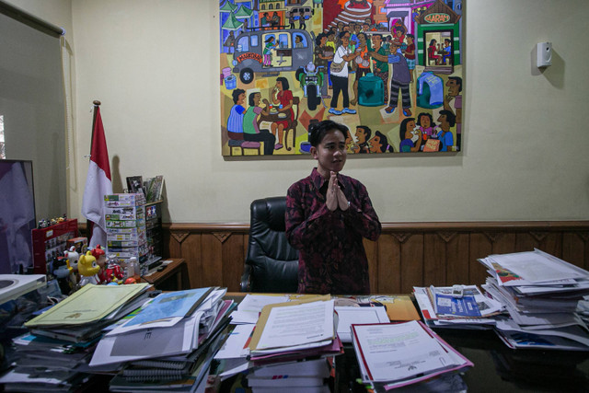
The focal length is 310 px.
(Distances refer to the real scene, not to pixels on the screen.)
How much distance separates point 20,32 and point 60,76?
0.38m

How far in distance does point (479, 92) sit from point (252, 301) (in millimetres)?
2166

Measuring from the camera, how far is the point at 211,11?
236 cm

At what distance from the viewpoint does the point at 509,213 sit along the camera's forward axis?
2273 millimetres

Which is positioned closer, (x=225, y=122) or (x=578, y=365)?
(x=578, y=365)

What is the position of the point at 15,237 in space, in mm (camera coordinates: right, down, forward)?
(-1554, 230, 1722)

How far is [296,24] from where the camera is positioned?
89.6 inches

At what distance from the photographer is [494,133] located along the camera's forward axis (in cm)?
226

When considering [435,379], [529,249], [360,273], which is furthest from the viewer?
[529,249]

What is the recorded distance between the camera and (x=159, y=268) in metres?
2.22

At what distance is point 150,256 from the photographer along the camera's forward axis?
2.23 meters

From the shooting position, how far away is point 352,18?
224cm

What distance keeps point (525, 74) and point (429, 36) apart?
0.74 meters

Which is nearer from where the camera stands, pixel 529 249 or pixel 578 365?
pixel 578 365

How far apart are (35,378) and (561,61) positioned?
323 centimetres

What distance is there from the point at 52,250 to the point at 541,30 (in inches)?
134

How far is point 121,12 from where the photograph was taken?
243 centimetres

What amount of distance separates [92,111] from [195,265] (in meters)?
1.50

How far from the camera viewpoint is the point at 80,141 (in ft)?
8.32

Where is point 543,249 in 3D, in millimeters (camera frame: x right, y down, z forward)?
(1805, 387, 2244)

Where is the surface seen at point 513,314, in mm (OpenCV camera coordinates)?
(683, 367, 963)

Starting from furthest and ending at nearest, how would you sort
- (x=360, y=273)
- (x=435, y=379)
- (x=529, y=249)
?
(x=529, y=249) > (x=360, y=273) > (x=435, y=379)

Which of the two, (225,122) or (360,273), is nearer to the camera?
(360,273)
